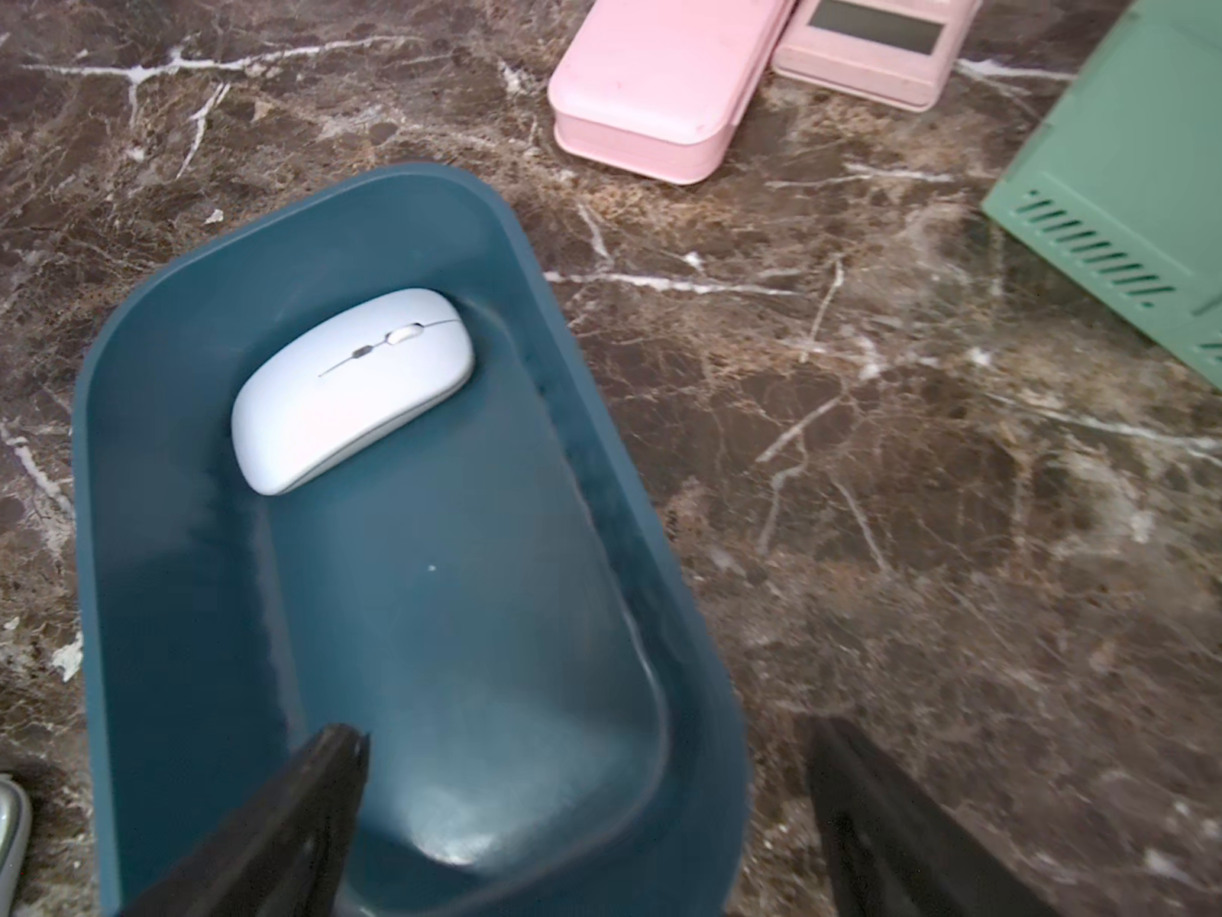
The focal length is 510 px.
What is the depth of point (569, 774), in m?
0.182
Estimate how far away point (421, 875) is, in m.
0.179
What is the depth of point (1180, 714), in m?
0.168
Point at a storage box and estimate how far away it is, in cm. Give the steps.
Pixel: (93, 555)
Opposite edges: (77, 565), (664, 535)
Apparent size = sqrt((664 - 77)**2 + (565 - 535)**2) = 588 px
Physical size ~ 18.0 cm
Depth = focal length * physical size / apparent size = 510 * 18.0 / 588 = 15.6 cm
